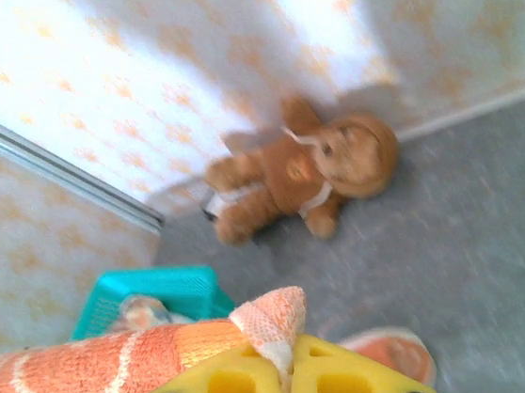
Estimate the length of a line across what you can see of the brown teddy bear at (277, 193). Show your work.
Actual span ≈ 28.2 cm
Endpoints: (222, 241), (370, 115)
Span in pixels = √((370 − 222)² + (241 − 115)²) = 194 px
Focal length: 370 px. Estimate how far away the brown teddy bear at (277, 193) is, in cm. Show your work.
Depth = focal length × actual span / span in pixels = 370 × 28.2 / 194 = 53.8 cm
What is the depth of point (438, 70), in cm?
49.1
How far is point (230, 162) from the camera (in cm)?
60.0
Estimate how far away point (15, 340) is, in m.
0.639
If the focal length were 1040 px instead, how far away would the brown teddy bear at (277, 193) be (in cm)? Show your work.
Depth = focal length × actual span / span in pixels = 1040 × 28.2 / 194 = 151.2 cm
